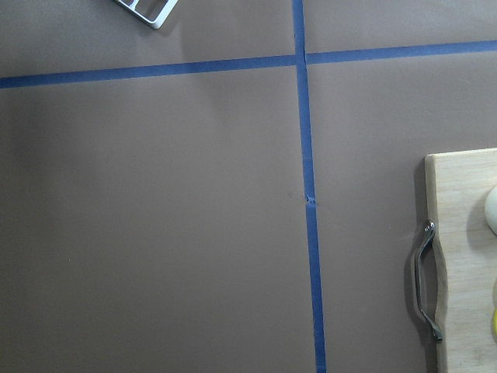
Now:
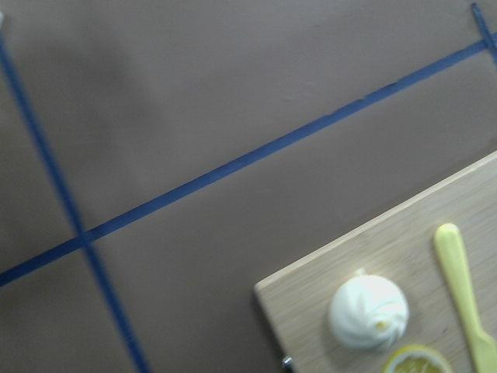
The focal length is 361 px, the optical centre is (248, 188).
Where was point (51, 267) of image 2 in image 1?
[266, 72]
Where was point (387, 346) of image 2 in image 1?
out of view
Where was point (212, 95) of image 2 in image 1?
out of view
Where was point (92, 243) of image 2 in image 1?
[307, 66]
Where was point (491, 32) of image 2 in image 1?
out of view
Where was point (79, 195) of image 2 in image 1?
[311, 21]
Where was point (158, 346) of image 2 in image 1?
[327, 172]
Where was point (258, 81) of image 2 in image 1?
out of view
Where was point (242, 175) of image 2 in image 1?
[451, 59]
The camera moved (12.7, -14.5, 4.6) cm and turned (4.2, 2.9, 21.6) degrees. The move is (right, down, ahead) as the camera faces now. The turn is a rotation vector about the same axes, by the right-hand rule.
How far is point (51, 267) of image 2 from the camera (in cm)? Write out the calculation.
In image 1: (266, 72)
Lens distortion: small
Corrected for the turn = (266, 72) rotated by (-4.2, -2.9, -21.6) degrees = (210, 105)
Parallax in y = 105 − 267 = -162 px
Pixels from centre = 105 − 188 = -83 px
Depth = (focal length × move down − pixels from centre × move ahead) ÷ parallax = (361 × (-14.5) − (-83) × 4.6) ÷ (-162) = (-5234.5 − (-381.8)) ÷ (-162) = -4852.7 ÷ (-162) = 30.0 cm
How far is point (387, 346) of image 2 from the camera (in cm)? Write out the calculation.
In image 1: out of view, so can't triangulate
Depth by eye ≈ 26.9 cm
